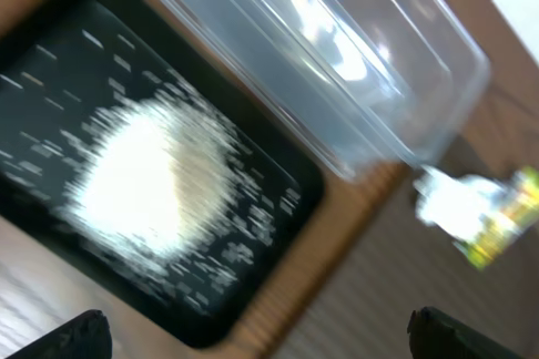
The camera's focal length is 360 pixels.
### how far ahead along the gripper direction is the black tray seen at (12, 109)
Approx. 8.1 in.

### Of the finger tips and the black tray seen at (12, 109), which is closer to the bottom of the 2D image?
The finger tips.

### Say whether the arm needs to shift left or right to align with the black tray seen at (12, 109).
Left.

